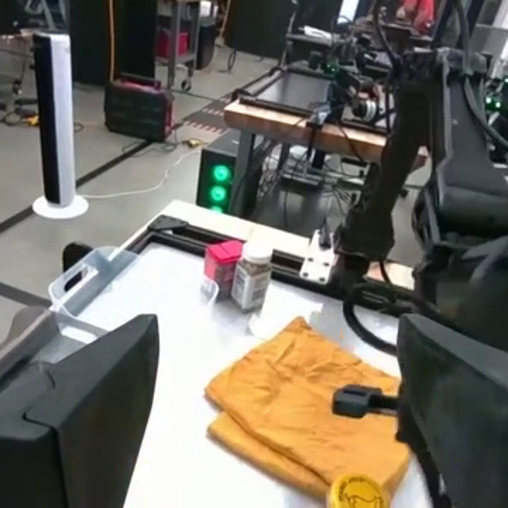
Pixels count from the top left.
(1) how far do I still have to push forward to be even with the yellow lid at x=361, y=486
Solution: 26.9 cm
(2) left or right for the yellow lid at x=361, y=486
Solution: right
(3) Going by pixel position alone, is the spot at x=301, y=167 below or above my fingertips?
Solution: above
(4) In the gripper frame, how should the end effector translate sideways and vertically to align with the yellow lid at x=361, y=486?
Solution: right: 11.5 cm / down: 33.1 cm
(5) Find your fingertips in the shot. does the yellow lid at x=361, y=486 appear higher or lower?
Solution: lower
